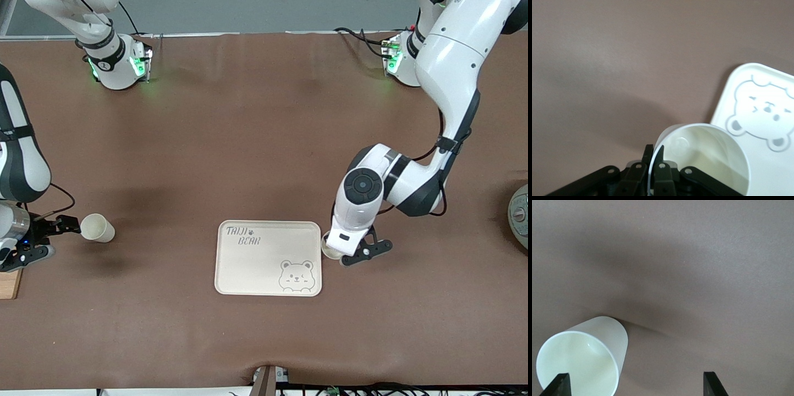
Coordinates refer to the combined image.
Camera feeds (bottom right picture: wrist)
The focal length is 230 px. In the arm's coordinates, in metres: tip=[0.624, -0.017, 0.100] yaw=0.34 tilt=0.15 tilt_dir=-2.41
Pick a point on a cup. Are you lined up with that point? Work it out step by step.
Cup: at (584, 368)
Spot straight below the gripper: (653, 330)
Error right in the image ≈ -0.072 m
Error up in the image ≈ -0.035 m
Image right, in the arm's axes = (cos(yaw), sin(yaw)) = (cos(0.34), sin(0.34)) = (0.943, 0.333)
Image up, in the arm's axes = (-sin(yaw), cos(yaw)) = (-0.333, 0.943)
Move = error right × image right + error up × image up = -0.072 × (0.943, 0.333) + (-0.035) × (-0.333, 0.943) = (-0.056, -0.057) m
Goal = tip + move = (0.624, -0.017) + (-0.056, -0.057) = (0.568, -0.074) m
Distance to move = √((-0.056)² + (-0.057)²) = 0.080 m
Lined up (within 0.02 m)? 0.080 ≥ 0.02, so no
